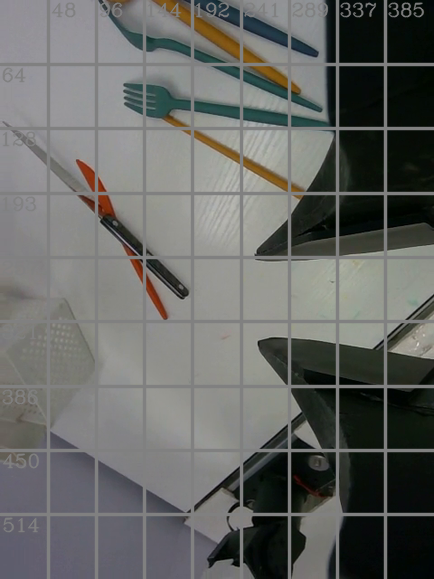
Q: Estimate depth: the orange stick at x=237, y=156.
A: 28.8 centimeters.
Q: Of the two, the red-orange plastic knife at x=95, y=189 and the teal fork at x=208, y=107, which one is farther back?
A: The red-orange plastic knife.
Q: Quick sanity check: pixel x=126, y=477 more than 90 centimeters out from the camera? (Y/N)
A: N.
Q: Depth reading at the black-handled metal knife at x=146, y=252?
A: 36.3 centimeters.
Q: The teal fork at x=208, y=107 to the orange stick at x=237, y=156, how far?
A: 4.3 centimeters.
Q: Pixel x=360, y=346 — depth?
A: 34.7 centimeters.
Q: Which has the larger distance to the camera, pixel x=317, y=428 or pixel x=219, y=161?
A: Pixel x=219, y=161.
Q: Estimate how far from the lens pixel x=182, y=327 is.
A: 41.0 centimeters.
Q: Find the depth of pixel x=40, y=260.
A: 42.7 centimeters.
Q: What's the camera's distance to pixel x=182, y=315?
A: 40.0 centimeters.
